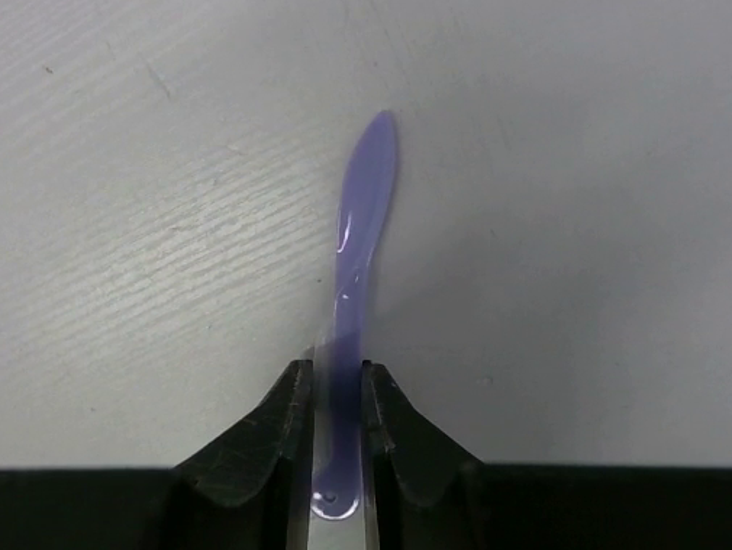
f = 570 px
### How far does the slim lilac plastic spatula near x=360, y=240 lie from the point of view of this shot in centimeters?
14.5 cm

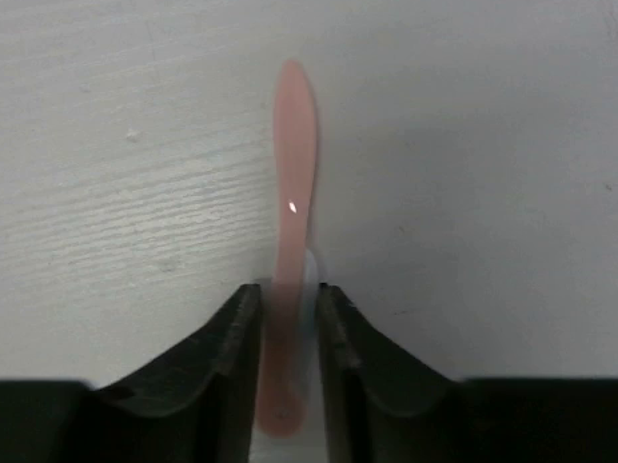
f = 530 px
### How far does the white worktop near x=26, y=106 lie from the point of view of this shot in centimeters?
14.7 cm

